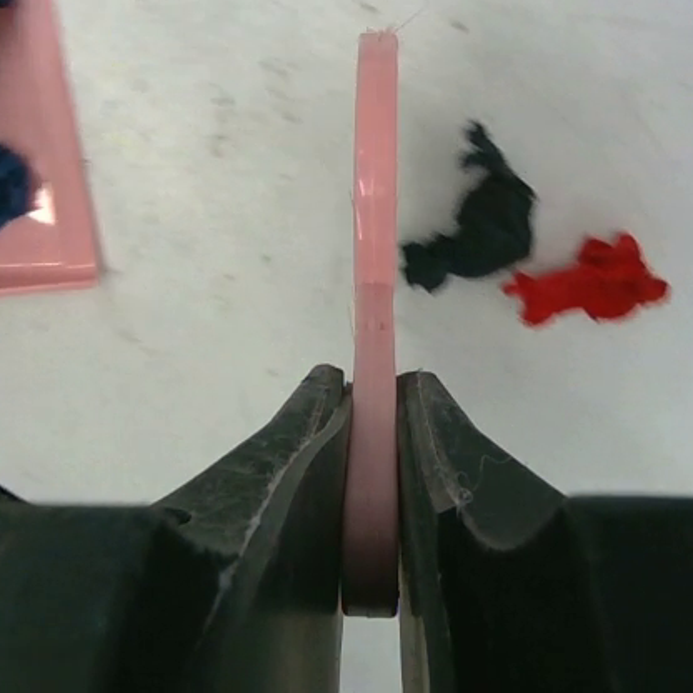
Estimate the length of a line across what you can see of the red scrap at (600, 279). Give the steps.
Real span: about 6.4 cm
Edges: (521, 314), (643, 261)
Span in pixels = sqrt((643 - 521)^2 + (314 - 261)^2) = 133 px
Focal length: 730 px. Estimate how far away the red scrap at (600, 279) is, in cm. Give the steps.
Distance = focal length * real span / span in pixels = 730 * 6.4 / 133 = 35.1 cm
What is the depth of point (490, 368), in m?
0.378
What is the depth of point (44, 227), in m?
0.346
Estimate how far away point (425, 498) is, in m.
0.079
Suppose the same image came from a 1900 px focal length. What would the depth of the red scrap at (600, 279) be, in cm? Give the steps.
Distance = focal length * real span / span in pixels = 1900 * 6.4 / 133 = 91.4 cm
